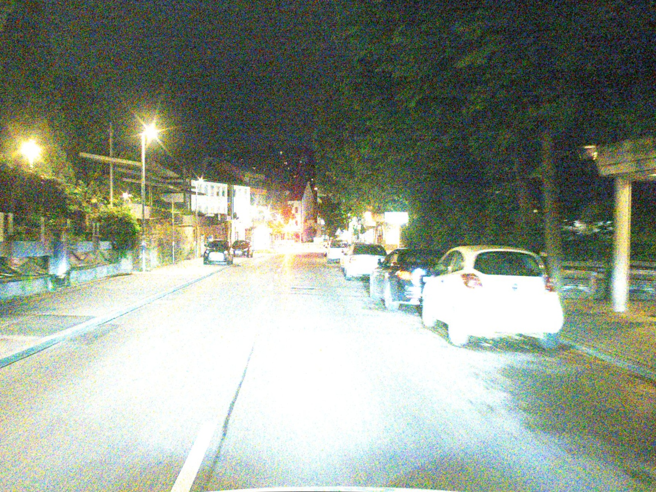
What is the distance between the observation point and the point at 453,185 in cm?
2610

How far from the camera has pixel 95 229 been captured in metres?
27.5

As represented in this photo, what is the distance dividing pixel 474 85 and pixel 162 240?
24795mm

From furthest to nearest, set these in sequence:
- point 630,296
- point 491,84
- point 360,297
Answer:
point 360,297, point 630,296, point 491,84

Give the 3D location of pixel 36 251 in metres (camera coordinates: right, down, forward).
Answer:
(-7.81, 0.15, 17.54)

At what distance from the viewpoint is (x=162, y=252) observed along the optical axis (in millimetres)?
36301

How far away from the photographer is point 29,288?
54.9 ft

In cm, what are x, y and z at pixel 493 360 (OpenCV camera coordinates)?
(227, 149, 914)

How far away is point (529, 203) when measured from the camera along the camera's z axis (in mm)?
20114

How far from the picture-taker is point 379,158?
24.7 m

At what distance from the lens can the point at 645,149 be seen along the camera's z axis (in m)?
12.3

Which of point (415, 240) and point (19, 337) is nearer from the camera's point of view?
point (19, 337)

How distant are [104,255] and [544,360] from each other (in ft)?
62.3

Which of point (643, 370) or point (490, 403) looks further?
point (643, 370)

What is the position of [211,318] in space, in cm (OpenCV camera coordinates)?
(-240, 142, 1358)

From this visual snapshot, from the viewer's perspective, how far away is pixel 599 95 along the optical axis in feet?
64.1

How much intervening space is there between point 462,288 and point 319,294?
971cm

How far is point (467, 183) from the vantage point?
1027 inches

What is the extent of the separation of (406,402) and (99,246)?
1953 cm

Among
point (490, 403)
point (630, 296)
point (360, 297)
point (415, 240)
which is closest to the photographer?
point (490, 403)

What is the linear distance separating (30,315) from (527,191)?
14174 millimetres

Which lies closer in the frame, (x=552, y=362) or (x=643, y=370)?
(x=643, y=370)

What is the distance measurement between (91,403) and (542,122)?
1066 centimetres
